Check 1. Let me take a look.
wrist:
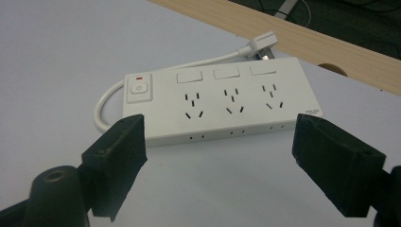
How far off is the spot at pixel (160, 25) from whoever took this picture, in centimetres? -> about 32.1 centimeters
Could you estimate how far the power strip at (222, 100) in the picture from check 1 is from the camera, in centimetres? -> about 22.6 centimeters
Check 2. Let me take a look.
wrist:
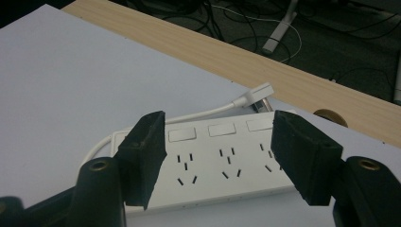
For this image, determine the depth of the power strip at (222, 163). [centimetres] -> about 20.8 centimeters
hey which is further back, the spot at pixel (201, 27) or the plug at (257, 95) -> the spot at pixel (201, 27)
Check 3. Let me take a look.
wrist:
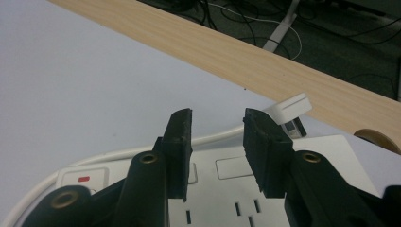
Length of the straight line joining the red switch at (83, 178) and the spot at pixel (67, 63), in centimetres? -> about 15.3 centimeters
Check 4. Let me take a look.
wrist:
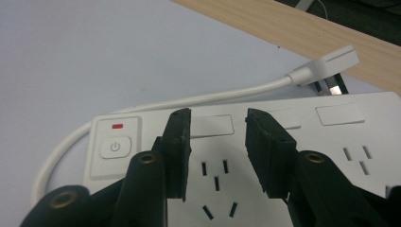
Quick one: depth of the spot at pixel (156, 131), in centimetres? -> about 13.0 centimeters
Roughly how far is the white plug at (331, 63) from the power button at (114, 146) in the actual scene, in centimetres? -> about 15.7 centimeters
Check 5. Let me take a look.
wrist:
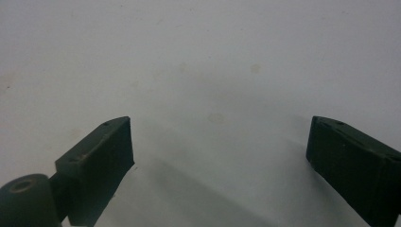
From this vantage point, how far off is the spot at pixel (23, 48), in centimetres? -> about 17.6 centimeters
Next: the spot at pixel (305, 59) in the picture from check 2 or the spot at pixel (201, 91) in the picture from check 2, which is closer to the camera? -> the spot at pixel (201, 91) in the picture from check 2
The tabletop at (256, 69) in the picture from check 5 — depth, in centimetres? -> about 13.0 centimeters
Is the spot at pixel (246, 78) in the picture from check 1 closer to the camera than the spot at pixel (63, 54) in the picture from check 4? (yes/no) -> no
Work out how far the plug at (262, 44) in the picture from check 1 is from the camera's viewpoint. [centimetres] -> about 25.6 centimeters
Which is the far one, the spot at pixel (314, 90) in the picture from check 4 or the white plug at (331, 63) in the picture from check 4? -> the spot at pixel (314, 90) in the picture from check 4
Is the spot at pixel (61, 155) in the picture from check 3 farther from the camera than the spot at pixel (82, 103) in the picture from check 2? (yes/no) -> no
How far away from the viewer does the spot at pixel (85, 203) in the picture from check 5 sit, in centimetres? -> about 6.2 centimeters
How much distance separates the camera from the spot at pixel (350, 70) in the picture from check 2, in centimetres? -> about 122.5 centimeters
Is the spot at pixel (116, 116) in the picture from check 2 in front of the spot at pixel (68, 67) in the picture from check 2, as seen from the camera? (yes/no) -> yes
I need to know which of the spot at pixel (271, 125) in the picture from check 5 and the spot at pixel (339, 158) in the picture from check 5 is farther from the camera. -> the spot at pixel (271, 125) in the picture from check 5
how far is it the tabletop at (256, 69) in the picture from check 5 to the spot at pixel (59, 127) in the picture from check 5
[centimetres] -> about 13.0 centimeters
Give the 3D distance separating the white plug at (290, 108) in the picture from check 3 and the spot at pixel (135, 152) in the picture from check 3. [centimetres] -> about 12.8 centimeters
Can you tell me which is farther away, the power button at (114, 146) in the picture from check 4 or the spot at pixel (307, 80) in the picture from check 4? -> the spot at pixel (307, 80) in the picture from check 4
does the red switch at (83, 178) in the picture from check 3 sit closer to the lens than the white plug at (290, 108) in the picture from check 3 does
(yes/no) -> yes
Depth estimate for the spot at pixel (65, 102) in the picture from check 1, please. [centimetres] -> about 25.5 centimeters
